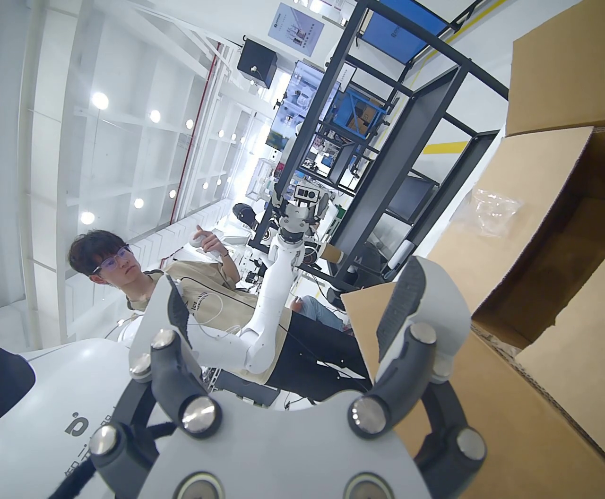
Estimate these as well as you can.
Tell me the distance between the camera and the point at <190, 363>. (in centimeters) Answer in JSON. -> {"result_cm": 7.9}
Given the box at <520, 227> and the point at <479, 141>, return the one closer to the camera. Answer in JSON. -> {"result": "box at <520, 227>"}
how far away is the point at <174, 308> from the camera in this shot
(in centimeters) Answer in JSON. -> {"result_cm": 9.4}
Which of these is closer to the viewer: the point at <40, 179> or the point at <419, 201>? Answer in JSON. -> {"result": "point at <419, 201>"}
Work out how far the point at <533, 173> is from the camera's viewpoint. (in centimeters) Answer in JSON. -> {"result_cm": 22.6}
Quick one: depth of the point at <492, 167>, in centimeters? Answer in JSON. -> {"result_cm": 28.9}
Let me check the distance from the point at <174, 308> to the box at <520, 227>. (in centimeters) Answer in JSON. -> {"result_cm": 31.6}
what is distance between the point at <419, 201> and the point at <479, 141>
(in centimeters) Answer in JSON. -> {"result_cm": 48.6}
